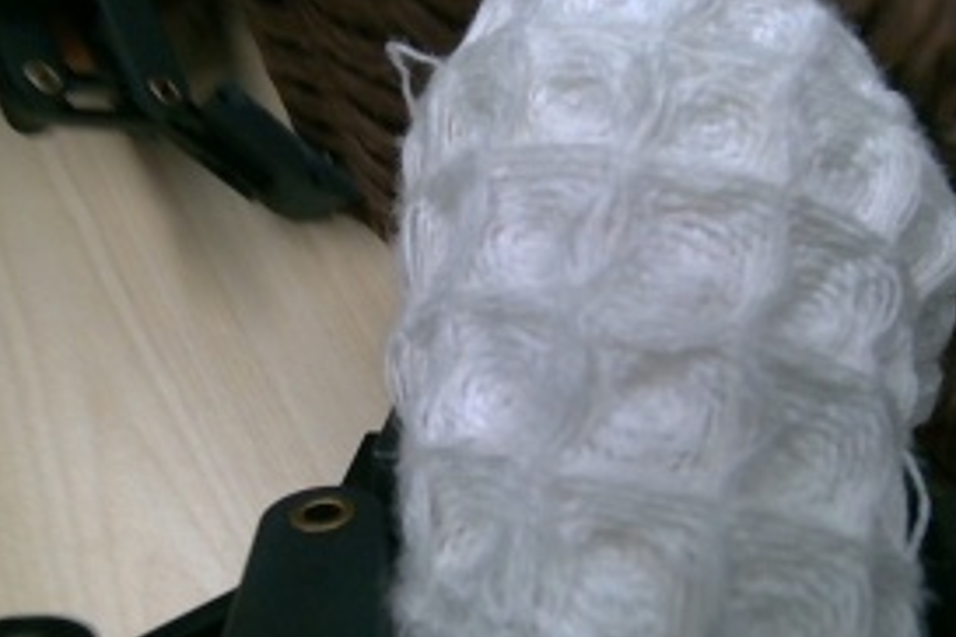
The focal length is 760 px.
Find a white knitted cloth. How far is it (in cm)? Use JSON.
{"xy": [684, 225], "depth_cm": 6.6}
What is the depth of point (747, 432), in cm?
6.2
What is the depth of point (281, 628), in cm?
6.0
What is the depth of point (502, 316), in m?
0.07
